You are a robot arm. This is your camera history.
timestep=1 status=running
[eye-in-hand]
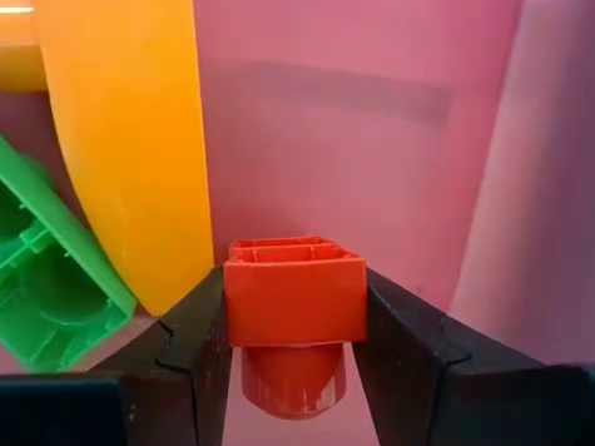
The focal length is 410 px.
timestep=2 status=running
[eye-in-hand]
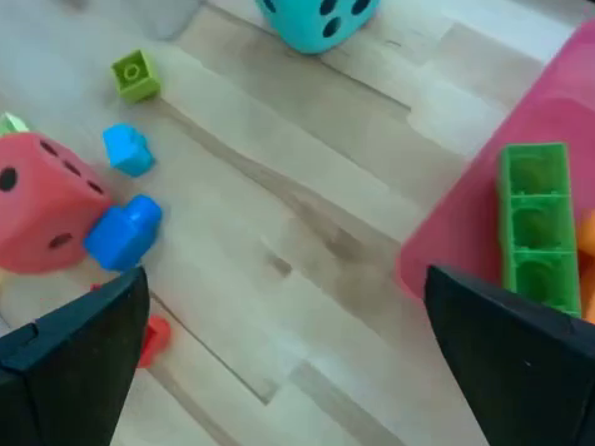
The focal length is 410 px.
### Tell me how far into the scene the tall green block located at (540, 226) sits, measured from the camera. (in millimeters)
The depth is 254 millimeters.

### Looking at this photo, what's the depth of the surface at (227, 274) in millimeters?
Around 305 millimeters.

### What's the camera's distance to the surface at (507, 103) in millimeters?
295 millimeters.

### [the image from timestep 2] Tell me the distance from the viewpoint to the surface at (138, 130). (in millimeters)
342 millimeters or so.

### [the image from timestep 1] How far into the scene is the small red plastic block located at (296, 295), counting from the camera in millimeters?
87 millimeters from the camera.

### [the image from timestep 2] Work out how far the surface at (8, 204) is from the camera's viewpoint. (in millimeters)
Looks like 256 millimeters.

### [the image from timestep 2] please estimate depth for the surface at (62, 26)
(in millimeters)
It's about 379 millimeters away.

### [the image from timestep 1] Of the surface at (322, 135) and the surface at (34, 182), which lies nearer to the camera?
It's the surface at (34, 182).

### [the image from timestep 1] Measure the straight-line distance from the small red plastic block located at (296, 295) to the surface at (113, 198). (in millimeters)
Looks like 52 millimeters.

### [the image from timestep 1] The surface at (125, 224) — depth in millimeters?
101 millimeters, roughly.

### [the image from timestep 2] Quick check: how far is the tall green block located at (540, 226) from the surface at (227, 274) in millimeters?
Roughly 206 millimeters in a straight line.

